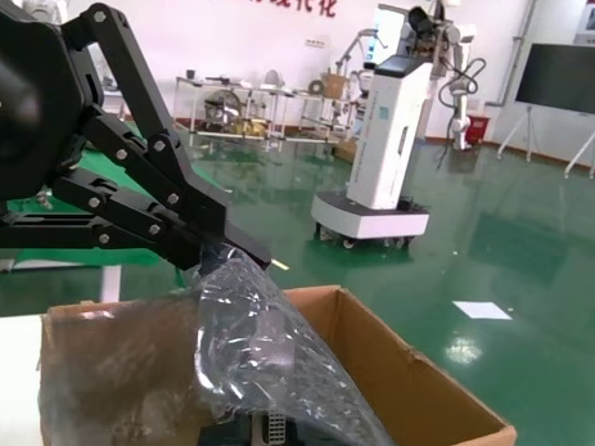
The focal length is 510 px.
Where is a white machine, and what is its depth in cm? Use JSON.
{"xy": [366, 211], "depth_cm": 308.7}
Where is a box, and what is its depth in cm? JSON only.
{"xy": [433, 419], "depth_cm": 43.4}
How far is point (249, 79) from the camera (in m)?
5.775
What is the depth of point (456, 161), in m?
6.472
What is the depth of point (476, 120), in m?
6.891
